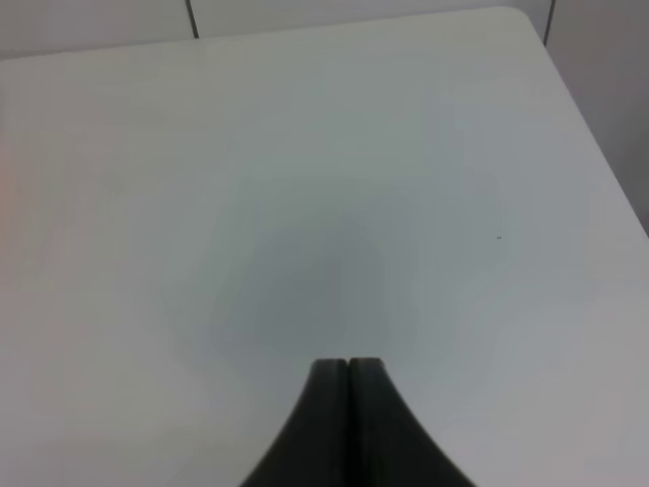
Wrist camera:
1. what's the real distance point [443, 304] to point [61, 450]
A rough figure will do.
0.26 metres
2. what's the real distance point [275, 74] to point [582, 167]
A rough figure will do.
0.31 metres
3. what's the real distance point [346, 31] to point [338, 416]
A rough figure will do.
0.64 metres
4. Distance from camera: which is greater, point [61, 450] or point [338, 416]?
Point [61, 450]
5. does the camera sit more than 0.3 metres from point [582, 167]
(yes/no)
Yes
